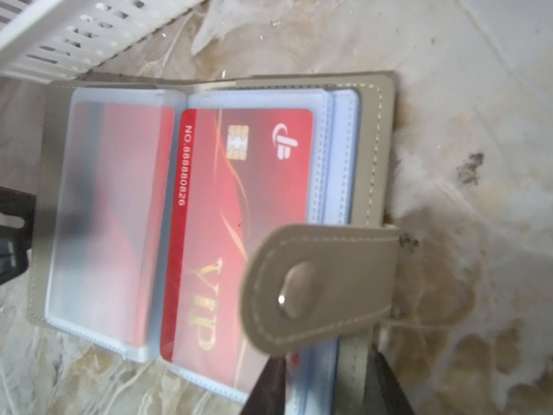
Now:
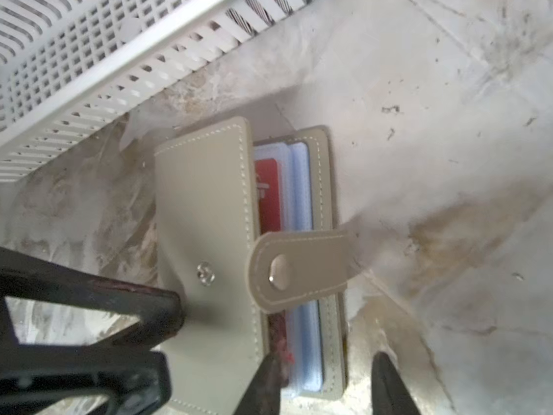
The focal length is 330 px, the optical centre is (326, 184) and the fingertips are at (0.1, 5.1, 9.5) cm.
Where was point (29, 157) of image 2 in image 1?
[74, 51]
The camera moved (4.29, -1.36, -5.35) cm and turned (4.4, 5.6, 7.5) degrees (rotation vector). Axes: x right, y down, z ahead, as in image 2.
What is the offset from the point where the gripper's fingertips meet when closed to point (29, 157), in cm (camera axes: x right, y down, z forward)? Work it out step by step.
Same point in image 1: (74, 51)
Lens distortion: small, but non-square pixels can throw off triangulation
Depth ≈ 18.9 cm
Right of the camera ≈ -17.1 cm
Down from the camera ≈ -1.4 cm
From the fingertips = (right, down, depth) − fingertips = (-17.1, -1.4, 18.9) − (0.1, 5.1, 9.5) = (-17.2, -6.5, 9.4) cm
Between the fingers? no
